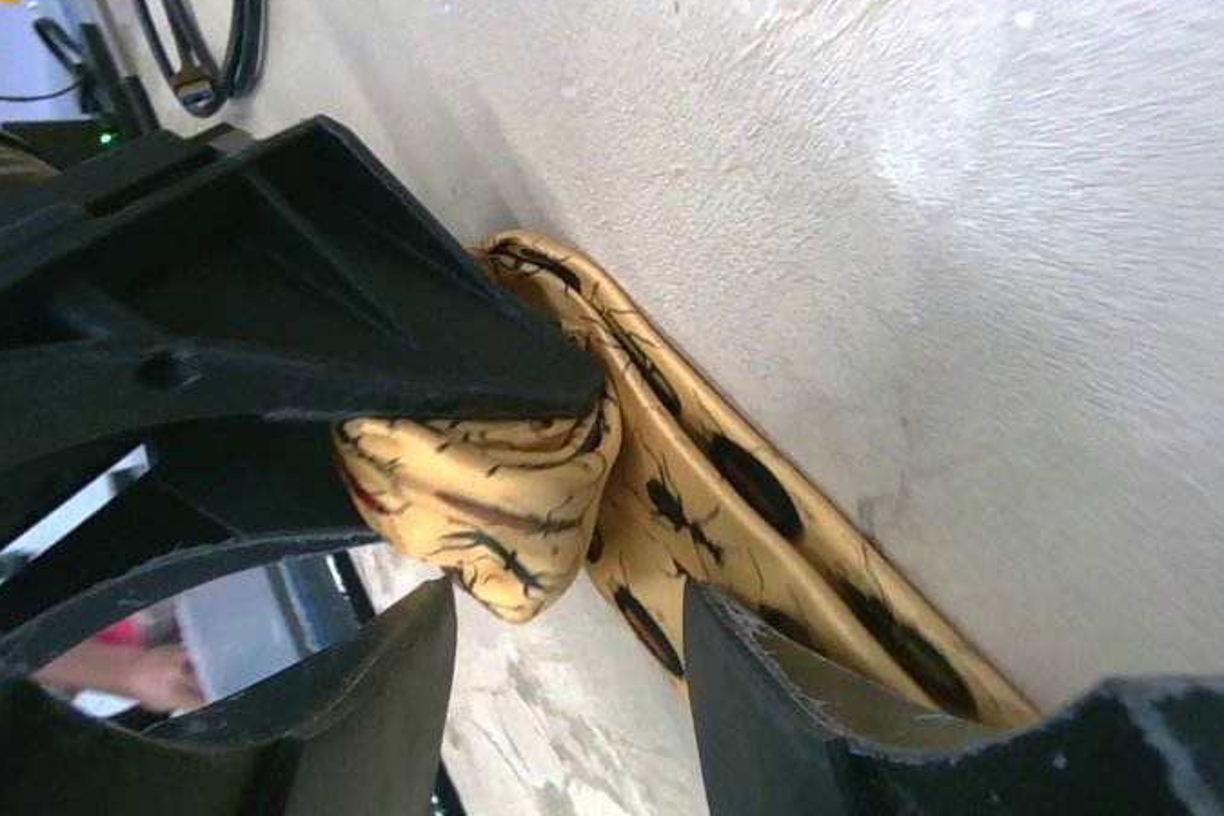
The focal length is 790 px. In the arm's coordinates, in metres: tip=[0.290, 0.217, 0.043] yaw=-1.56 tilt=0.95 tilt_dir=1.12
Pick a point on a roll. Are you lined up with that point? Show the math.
Roll: at (489, 487)
Spot straight below the gripper: (671, 533)
Offset right in the image: about -0.015 m
Offset up in the image: about 0.015 m
Image right, in the arm's axes = (cos(yaw), sin(yaw)) = (cos(-1.56), sin(-1.56)) = (0.011, -1.000)
Image up, in the arm's axes = (-sin(yaw), cos(yaw)) = (1.000, 0.011)
Move = offset right * image right + offset up * image up = -0.015 * (0.011, -1.000) + 0.015 * (1.000, 0.011) = (0.015, 0.015) m
New position = tip + move = (0.290, 0.217) + (0.015, 0.015) = (0.305, 0.232) m
Length of the move = sqrt(0.015^2 + 0.015^2) = 0.021 m
Lined up (within 0.02 m)? 0.021 >= 0.02, so no
